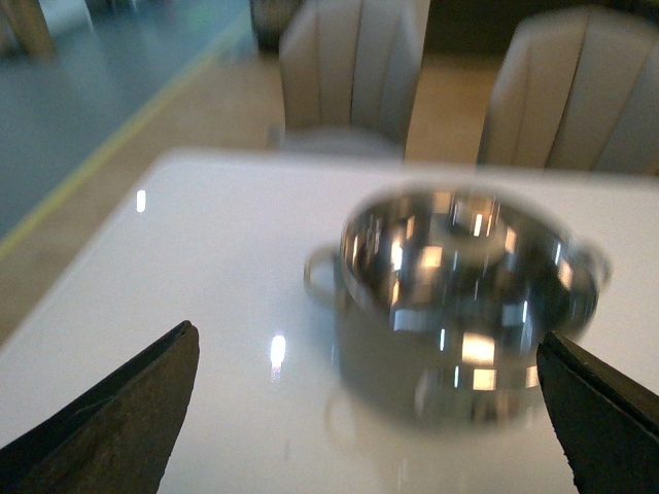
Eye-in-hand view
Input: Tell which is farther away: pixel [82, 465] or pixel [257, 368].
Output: pixel [257, 368]
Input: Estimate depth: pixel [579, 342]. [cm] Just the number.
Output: 45.4
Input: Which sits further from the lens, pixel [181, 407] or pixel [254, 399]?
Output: pixel [254, 399]
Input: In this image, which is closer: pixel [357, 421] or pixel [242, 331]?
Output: pixel [357, 421]
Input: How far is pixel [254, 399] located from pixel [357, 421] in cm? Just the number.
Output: 10.5
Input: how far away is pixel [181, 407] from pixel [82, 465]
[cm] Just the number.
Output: 3.1
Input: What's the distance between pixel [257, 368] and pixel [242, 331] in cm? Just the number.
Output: 5.4
